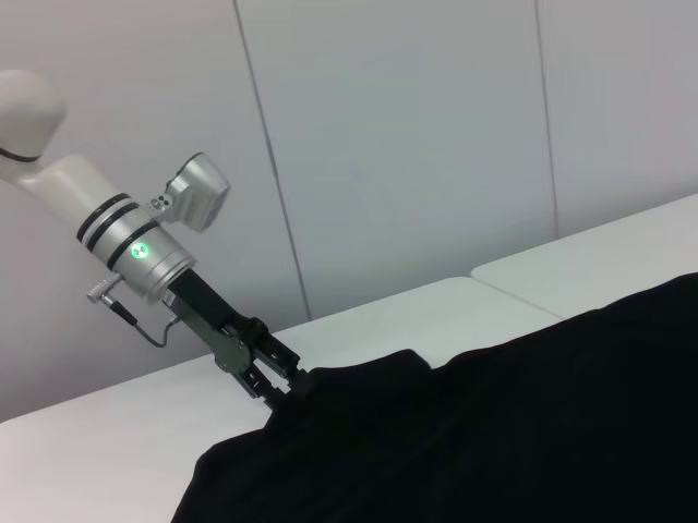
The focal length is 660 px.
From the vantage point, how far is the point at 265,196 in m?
0.853

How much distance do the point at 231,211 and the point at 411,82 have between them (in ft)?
0.945

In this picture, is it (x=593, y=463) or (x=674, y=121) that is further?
(x=674, y=121)

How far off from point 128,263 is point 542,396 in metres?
0.358

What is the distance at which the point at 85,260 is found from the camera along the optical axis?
80.8 centimetres

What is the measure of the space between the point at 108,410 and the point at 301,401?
235mm

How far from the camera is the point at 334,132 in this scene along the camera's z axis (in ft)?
2.803

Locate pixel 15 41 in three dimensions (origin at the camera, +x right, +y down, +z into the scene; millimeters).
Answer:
(-374, -245, 735)

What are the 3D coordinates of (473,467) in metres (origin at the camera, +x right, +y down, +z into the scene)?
(0.084, 0.146, 0.474)

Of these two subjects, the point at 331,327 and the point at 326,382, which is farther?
the point at 331,327

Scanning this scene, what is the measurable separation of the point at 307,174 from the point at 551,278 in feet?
1.092

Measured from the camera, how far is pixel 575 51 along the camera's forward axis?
2.971 feet

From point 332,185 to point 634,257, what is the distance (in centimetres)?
38.5

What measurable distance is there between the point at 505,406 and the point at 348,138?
0.446 metres

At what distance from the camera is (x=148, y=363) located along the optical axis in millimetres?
859

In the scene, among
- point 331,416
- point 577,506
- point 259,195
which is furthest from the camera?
point 259,195

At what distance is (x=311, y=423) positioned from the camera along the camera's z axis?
1.881ft

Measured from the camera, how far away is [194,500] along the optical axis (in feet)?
1.654

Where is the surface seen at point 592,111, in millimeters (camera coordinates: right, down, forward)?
(334, -214, 939)

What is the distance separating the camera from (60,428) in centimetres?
68.3

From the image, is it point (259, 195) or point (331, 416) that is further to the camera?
point (259, 195)

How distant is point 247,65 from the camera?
80.5cm

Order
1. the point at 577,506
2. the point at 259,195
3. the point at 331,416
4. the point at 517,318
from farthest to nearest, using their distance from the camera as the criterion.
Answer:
1. the point at 259,195
2. the point at 517,318
3. the point at 331,416
4. the point at 577,506
